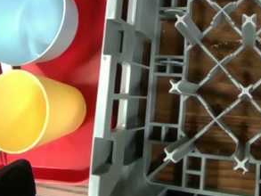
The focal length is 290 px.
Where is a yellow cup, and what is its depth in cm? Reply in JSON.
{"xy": [23, 113], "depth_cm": 31.1}
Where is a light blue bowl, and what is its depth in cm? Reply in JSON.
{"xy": [23, 14], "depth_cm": 37.7}
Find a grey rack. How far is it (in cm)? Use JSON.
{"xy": [247, 25], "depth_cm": 22.1}
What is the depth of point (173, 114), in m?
0.31
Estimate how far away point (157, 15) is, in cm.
32.1
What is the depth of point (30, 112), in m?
0.32
